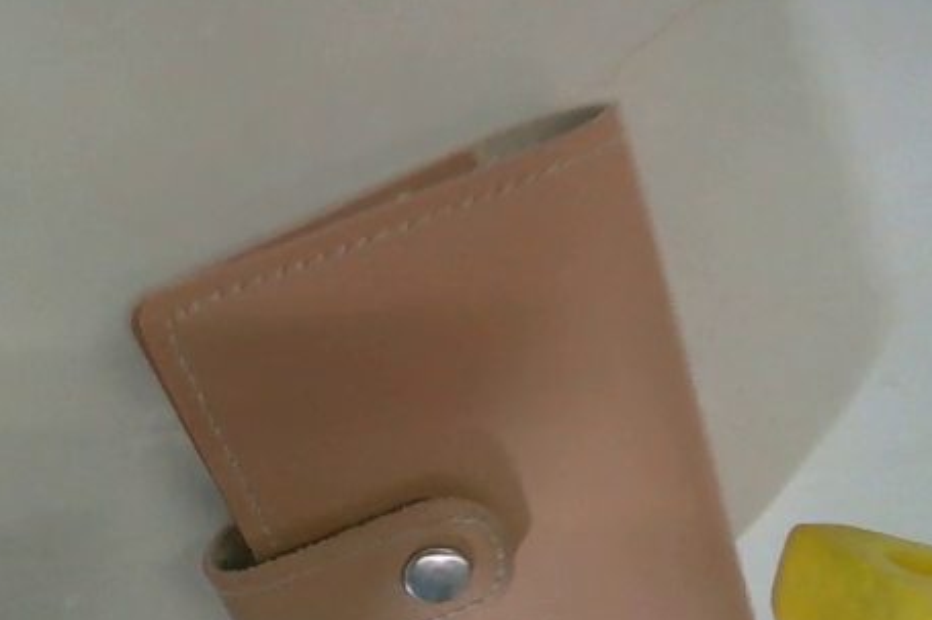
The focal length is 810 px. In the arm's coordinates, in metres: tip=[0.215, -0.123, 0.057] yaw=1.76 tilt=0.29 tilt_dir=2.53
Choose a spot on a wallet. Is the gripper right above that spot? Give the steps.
Wallet: at (429, 387)
Where the gripper would land: (344, 489)
Offset right in the picture ≈ 0.012 m
Offset up in the picture ≈ 0.015 m
Picture right, in the arm's axes = (cos(yaw), sin(yaw)) = (cos(1.76), sin(1.76)) = (-0.188, 0.982)
Picture up, in the arm's axes = (-sin(yaw), cos(yaw)) = (-0.982, -0.188)
Move = offset right × picture right + offset up × picture up = 0.012 × (-0.188, 0.982) + 0.015 × (-0.982, -0.188) = (-0.017, 0.009) m
Target = tip + move = (0.215, -0.123) + (-0.017, 0.009) = (0.198, -0.114) m
Length of the move = √((-0.017)² + 0.009²) = 0.019 m
Lined up (within 0.02 m)? 0.019 < 0.02, so yes
